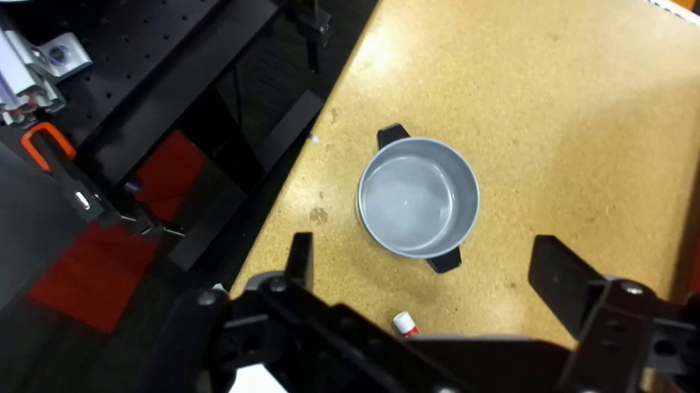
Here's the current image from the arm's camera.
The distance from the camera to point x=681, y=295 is 0.479 m.
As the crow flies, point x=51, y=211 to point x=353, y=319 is 0.371 m.
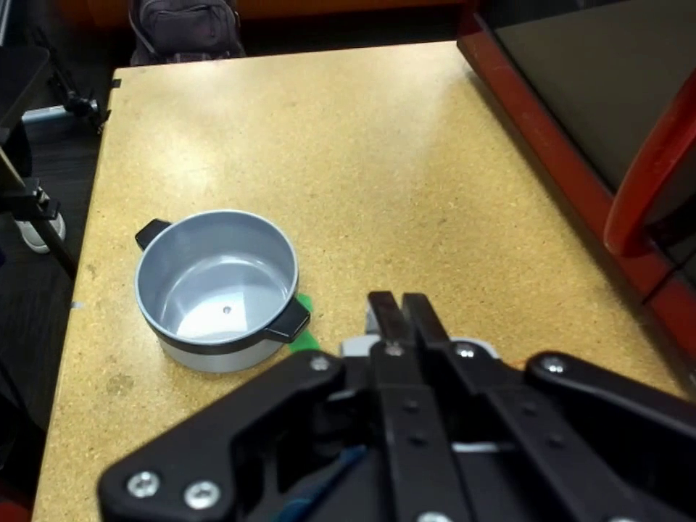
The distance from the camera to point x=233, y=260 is 0.468 m.
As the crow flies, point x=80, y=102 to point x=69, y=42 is 0.481 m.
